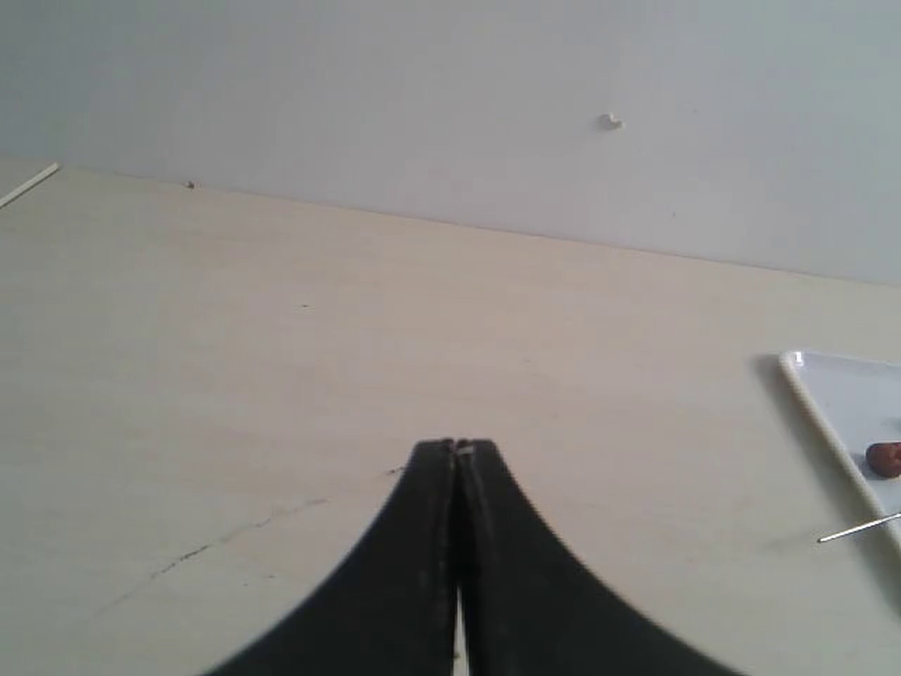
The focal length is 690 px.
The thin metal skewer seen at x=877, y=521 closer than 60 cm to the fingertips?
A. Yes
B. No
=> A
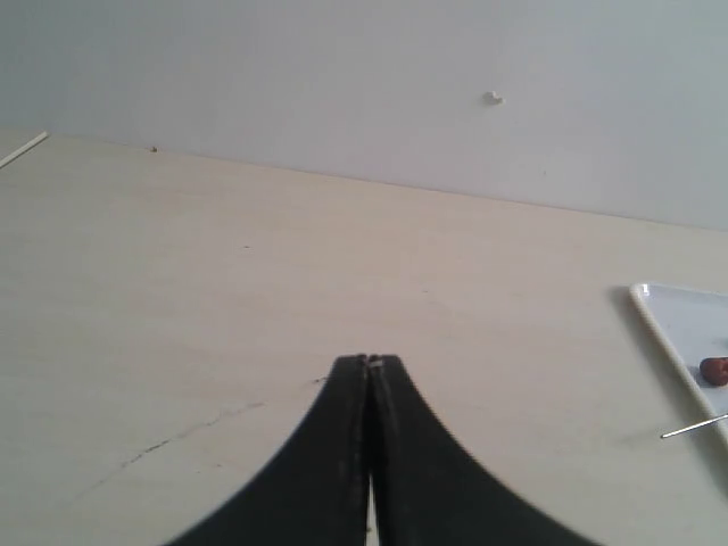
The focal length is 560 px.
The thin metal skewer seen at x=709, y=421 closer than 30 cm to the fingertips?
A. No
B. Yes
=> A
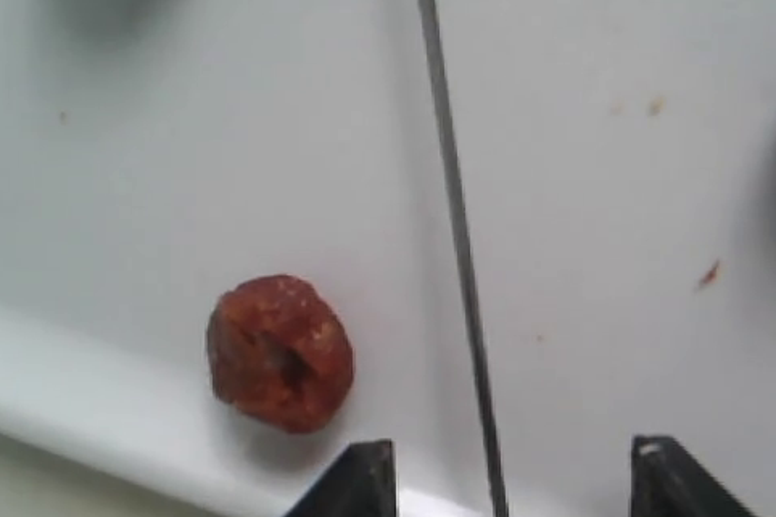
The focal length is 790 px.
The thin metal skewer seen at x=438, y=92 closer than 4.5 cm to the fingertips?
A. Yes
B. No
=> B
